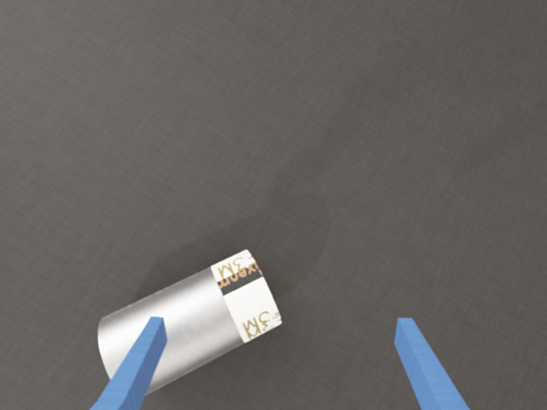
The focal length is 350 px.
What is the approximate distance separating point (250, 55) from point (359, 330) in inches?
5.76

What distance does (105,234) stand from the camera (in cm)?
15.3

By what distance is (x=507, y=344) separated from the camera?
6.91 inches

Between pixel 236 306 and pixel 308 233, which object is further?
pixel 308 233

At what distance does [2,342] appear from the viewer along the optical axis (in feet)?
0.462

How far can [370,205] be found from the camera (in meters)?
0.175

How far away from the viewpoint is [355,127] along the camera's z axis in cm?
18.0

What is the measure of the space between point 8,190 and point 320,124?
14.5 cm

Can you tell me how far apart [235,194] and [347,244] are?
6.0 centimetres

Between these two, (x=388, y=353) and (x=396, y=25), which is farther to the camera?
(x=396, y=25)

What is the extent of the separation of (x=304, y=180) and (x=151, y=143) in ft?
0.245

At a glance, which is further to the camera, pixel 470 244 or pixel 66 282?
pixel 470 244

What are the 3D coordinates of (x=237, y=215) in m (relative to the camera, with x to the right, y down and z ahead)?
(-0.017, 0.005, 0.164)

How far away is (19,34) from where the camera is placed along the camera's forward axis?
6.32 inches

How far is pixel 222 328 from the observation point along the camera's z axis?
12.4 centimetres

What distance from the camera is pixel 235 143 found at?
0.169 metres

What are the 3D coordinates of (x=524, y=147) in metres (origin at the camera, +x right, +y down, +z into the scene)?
(0.141, -0.032, 0.195)
